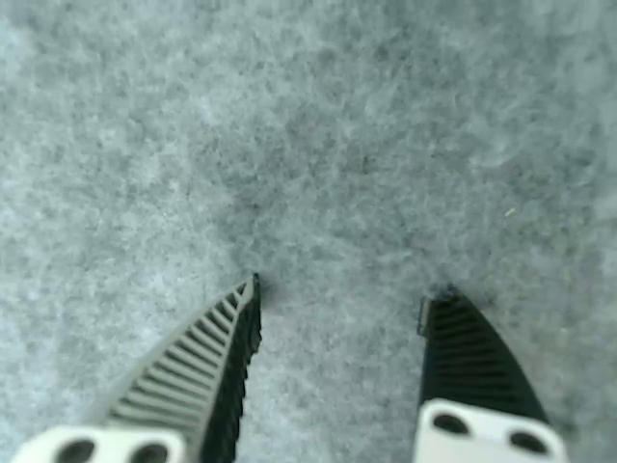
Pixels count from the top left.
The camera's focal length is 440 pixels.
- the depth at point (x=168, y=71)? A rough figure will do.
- Approx. 10 centimetres
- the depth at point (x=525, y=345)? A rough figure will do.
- Approx. 12 centimetres
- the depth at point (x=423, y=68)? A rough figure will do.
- Approx. 10 centimetres
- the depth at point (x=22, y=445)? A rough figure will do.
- Approx. 13 centimetres
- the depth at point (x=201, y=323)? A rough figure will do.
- Approx. 10 centimetres
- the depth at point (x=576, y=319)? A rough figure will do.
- Approx. 12 centimetres
